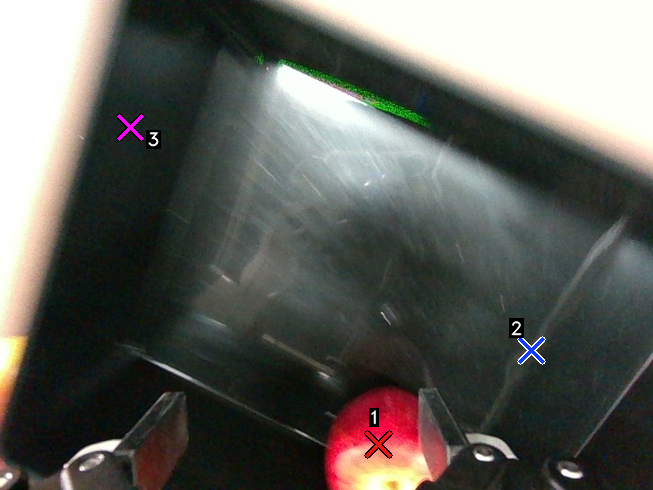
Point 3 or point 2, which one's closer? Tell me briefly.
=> Looking at point 2 and point 3, the camera sits closer to point 3.
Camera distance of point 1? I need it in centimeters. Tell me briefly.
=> Point 1 lies at roughly 21.9 cm from the camera.
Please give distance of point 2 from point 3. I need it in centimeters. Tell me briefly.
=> From point 2 to point 3 it is 25.9 cm.
